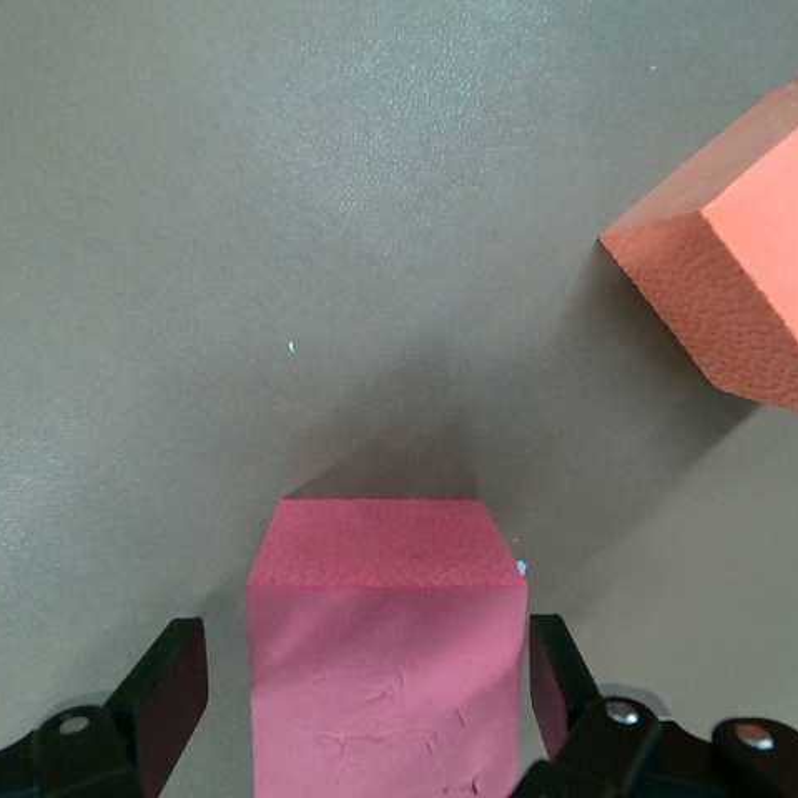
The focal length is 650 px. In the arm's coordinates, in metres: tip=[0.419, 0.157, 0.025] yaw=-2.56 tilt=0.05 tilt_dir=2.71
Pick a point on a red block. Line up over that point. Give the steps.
Red block: at (381, 665)
Spot straight below the gripper: (367, 635)
Gap right in the image ~ 0.004 m
Gap up in the image ~ 0.010 m, after correcting for the viewing angle (in raw pixels, the point is below the landing spot)
Image right, in the arm's axes = (cos(yaw), sin(yaw)) = (cos(-2.56), sin(-2.56)) = (-0.836, -0.549)
Image up, in the arm's axes = (-sin(yaw), cos(yaw)) = (0.549, -0.836)
Move = gap right * image right + gap up * image up = 0.004 * (-0.836, -0.549) + 0.010 * (0.549, -0.836) = (0.002, -0.011) m
Target = tip + move = (0.419, 0.157) + (0.002, -0.011) = (0.421, 0.146) m
Length of the move = sqrt(0.002**2 + (-0.011)**2) = 0.011 m
Lined up to begin with (within 0.02 m)? 0.011 < 0.02, so yes
